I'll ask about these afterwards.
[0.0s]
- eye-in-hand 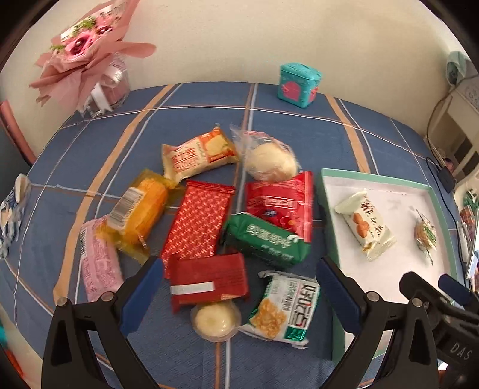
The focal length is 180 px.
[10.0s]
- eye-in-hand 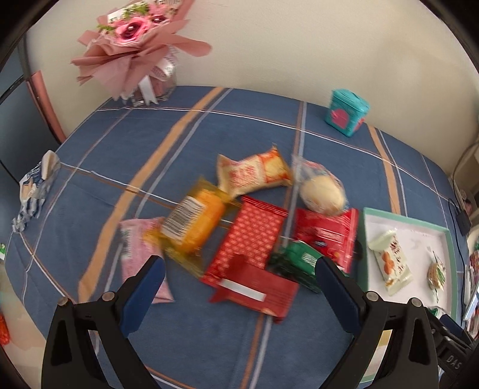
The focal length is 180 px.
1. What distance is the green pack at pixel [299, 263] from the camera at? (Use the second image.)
roughly 6.2 in
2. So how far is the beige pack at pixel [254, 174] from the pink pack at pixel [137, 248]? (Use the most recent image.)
roughly 6.4 in
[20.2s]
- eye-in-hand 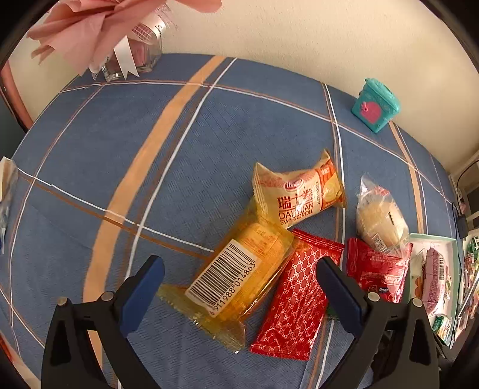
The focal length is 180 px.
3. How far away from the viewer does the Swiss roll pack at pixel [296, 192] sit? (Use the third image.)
roughly 5.6 in
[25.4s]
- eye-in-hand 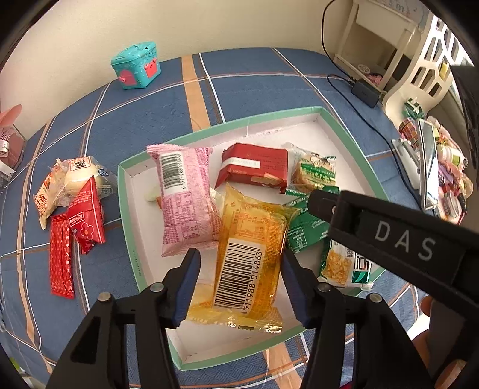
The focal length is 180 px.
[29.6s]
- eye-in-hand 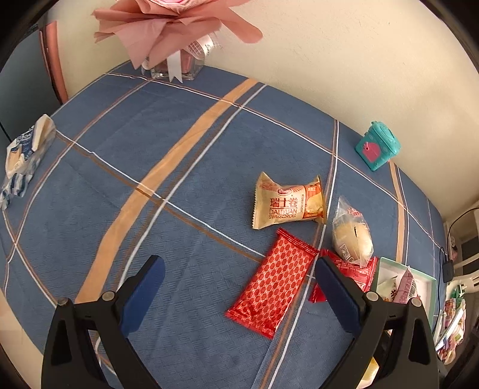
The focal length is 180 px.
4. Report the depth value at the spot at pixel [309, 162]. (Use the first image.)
roughly 9.9 in
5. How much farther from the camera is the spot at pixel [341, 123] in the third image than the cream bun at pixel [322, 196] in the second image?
2.3 in
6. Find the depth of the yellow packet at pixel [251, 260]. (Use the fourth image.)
roughly 4.5 in
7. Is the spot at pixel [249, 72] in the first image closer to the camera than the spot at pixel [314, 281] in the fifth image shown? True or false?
false
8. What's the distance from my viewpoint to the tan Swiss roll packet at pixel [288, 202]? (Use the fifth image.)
roughly 7.8 in
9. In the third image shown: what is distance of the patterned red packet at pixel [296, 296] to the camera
roughly 5.4 in
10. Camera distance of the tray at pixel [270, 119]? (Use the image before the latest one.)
roughly 8.6 in
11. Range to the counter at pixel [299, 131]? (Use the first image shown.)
roughly 11.3 in
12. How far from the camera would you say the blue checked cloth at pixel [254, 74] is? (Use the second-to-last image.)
roughly 11.3 in
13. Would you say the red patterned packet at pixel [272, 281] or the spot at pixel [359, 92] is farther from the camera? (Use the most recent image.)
the spot at pixel [359, 92]
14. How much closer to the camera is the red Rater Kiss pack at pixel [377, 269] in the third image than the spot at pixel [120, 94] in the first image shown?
9.1 in
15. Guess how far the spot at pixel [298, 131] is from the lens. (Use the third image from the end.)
roughly 8.6 in
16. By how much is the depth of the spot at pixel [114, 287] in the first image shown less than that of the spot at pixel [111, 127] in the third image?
2.0 in
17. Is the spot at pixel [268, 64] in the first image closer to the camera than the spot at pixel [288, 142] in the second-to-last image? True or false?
false
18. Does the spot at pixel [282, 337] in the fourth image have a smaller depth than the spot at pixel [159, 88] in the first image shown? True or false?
true
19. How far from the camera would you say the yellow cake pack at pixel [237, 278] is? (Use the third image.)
roughly 4.1 in
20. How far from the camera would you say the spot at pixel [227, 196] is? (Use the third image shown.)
roughly 6.8 in
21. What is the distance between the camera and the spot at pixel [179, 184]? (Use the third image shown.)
roughly 6.7 in
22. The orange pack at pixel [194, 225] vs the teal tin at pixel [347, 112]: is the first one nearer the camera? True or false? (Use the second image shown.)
true
